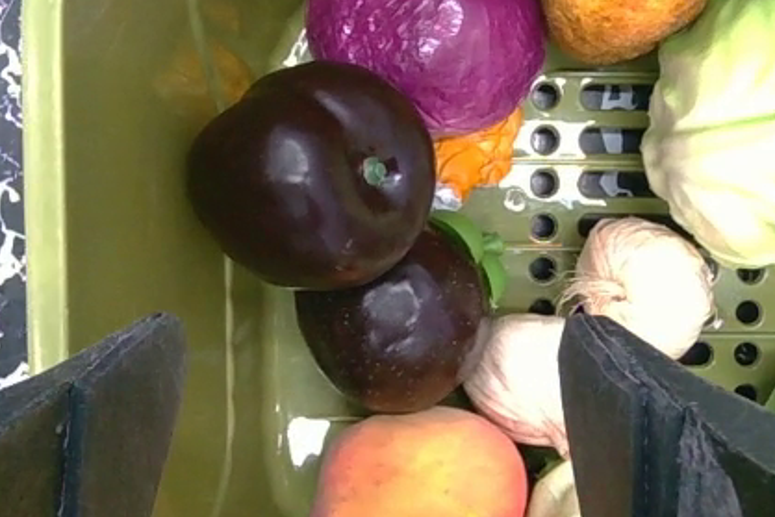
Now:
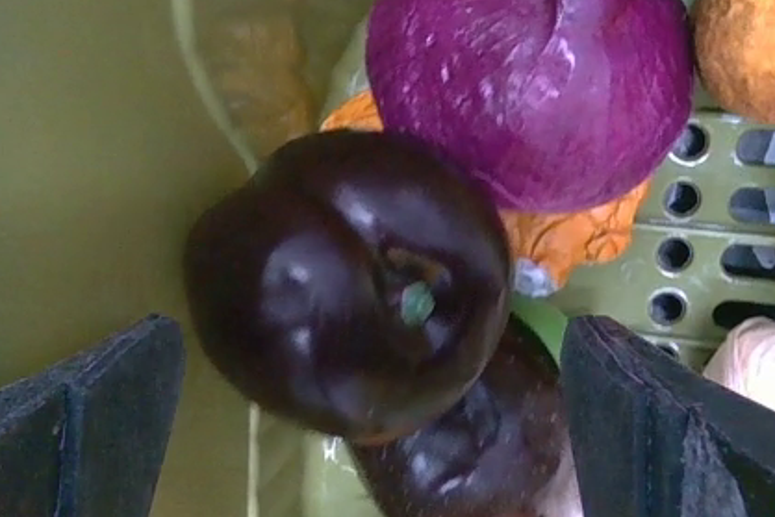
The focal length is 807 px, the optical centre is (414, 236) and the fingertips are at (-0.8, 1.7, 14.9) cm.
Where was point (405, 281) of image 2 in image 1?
[366, 155]
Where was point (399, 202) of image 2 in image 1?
[358, 100]
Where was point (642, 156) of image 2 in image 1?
[515, 81]
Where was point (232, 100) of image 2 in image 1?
[216, 62]
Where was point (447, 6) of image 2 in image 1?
out of view
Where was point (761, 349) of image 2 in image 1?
[614, 234]
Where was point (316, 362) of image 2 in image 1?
[307, 207]
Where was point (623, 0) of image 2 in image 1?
out of view
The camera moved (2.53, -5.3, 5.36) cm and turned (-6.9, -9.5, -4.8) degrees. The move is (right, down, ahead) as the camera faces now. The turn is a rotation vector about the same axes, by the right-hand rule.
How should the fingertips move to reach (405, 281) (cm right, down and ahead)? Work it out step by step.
Same point in image 1: (366, 155)
Lens distortion: small
Corrected for the turn = (366, 155) rotated by (6.9, 9.5, 4.8) degrees = (512, 56)
Disparity in y = 56 − 281 = -225 px
Pixels from centre = 56 − 236 = -180 px
Depth = (focal length × move down − pixels from centre × move ahead) / disparity = (807 × (-5.3) − (-180) × 5.36) / (-225) = (-4277.1 − (-964.8)) / (-225) = -3312.3 / (-225) = 14.7 cm
Right of the camera = (x − centre x) × depth / focal length = (405 − 414) × 14.7 / 807 = -0.2 cm
Down from the camera = (y − centre y) × depth / focal length = (281 − 236) × 14.7 / 807 = 0.8 cm
Offset = (right, down, depth) − fingertips = (-0.2, 0.8, 14.7) − (-0.8, 1.7, 14.9) = (0.6, -0.9, -0.2) cm
Between the fingers? maybe
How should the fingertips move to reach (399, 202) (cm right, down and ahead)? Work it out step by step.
Same point in image 1: (358, 100)
Lens distortion: small
Corrected for the turn = (358, 100) rotated by (6.9, 9.5, 4.8) degrees = (509, -2)
Disparity in y = -2 − 202 = -204 px
Pixels from centre = -2 − 236 = -238 px
Depth = (focal length × move down − pixels from centre × move ahead) / disparity = (807 × (-5.3) − (-238) × 5.36) / (-204) = (-4277.1 − (-1275.68)) / (-204) = -3001.42 / (-204) = 14.7 cm
Right of the camera = (x − centre x) × depth / focal length = (399 − 414) × 14.7 / 807 = -0.3 cm
Down from the camera = (y − centre y) × depth / focal length = (202 − 236) × 14.7 / 807 = -0.6 cm
Offset = (right, down, depth) − fingertips = (-0.3, -0.6, 14.7) − (-0.8, 1.7, 14.9) = (0.5, -2.3, -0.2) cm
Between the fingers? no
